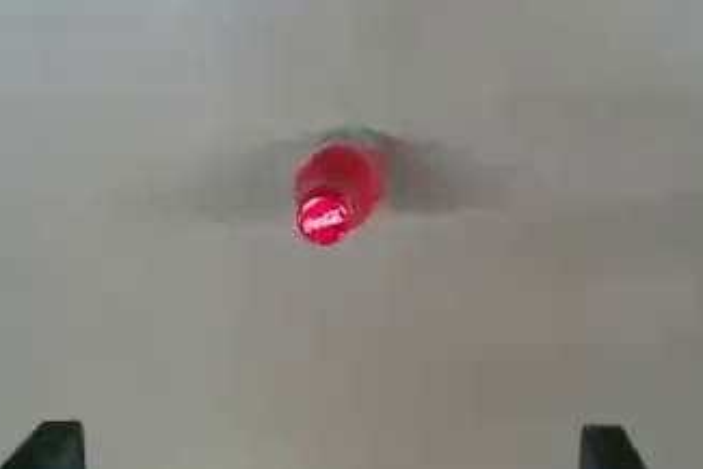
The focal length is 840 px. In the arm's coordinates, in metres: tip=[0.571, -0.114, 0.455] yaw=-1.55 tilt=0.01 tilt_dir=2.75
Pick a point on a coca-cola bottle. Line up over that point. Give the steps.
Coca-cola bottle: at (332, 193)
Where the gripper would land: (384, 149)
Gap right in the image ≈ -0.025 m
Gap up in the image ≈ -0.003 m
Image right, in the arm's axes = (cos(yaw), sin(yaw)) = (cos(-1.55), sin(-1.55)) = (0.021, -1.000)
Image up, in the arm's axes = (-sin(yaw), cos(yaw)) = (1.000, 0.021)
Move = gap right · image right + gap up · image up = -0.025 · (0.021, -1.000) + (-0.003) · (1.000, 0.021) = (-0.004, 0.025) m
New position = tip + move = (0.571, -0.114) + (-0.004, 0.025) = (0.567, -0.089) m
Distance to move = √((-0.004)² + 0.025²) = 0.025 m
Already lined up (within 0.02 m)? 0.025 ≥ 0.02, so no
